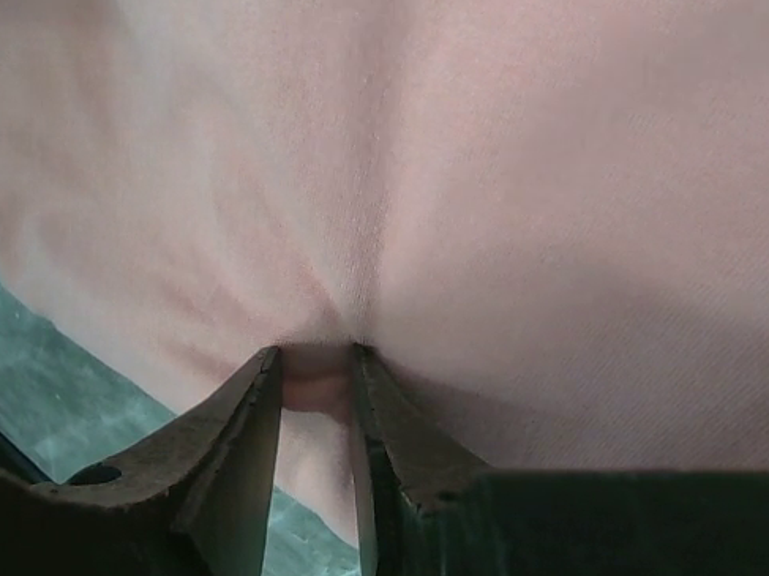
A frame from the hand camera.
Prompt: Estimate the left/right move needed to align the gripper with the pink cloth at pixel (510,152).
Response: right: 3.6 cm

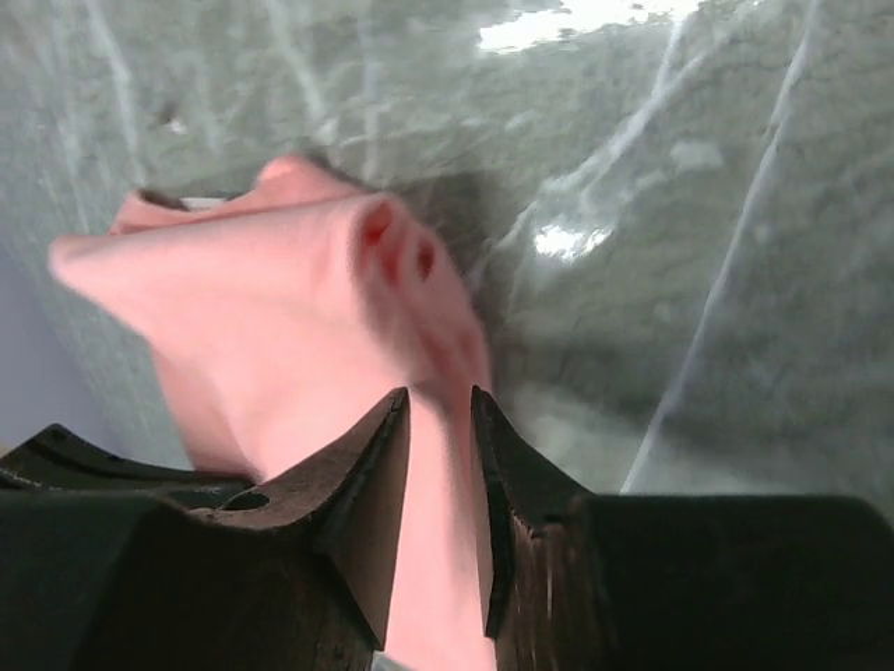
Prompt: Estimate the left/right move needed to align the gripper with the pink cloth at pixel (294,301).
Response: left: 4.0 cm

